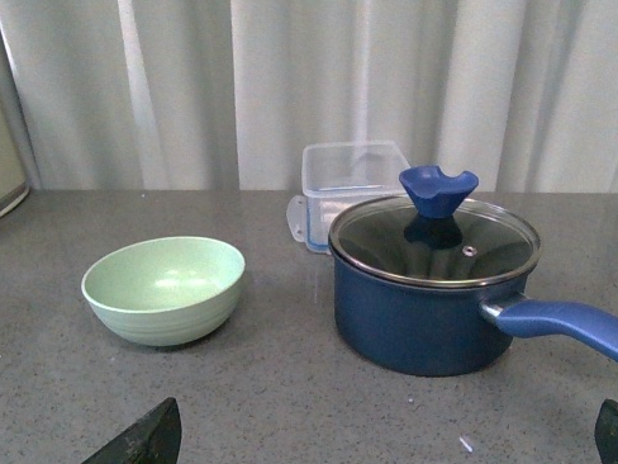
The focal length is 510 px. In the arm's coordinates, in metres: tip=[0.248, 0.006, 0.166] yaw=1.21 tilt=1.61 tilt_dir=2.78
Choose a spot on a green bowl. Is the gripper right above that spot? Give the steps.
Green bowl: at (166, 289)
Going straight down, the gripper lands: below the picture
Offset right in the picture ~ -0.178 m
Offset up in the picture ~ 0.357 m
Picture right, in the arm's axes = (cos(yaw), sin(yaw)) = (cos(1.21), sin(1.21)) = (0.353, 0.936)
Picture up, in the arm's axes = (-sin(yaw), cos(yaw)) = (-0.936, 0.353)
Move = offset right * picture right + offset up * picture up = -0.178 * (0.353, 0.936) + 0.357 * (-0.936, 0.353) = (-0.397, -0.041) m
Target = tip + move = (0.248, 0.006) + (-0.397, -0.041) = (-0.149, -0.035) m
Length of the move = sqrt((-0.397)**2 + (-0.041)**2) = 0.399 m
Lined up (within 0.02 m)? 0.399 >= 0.02, so no
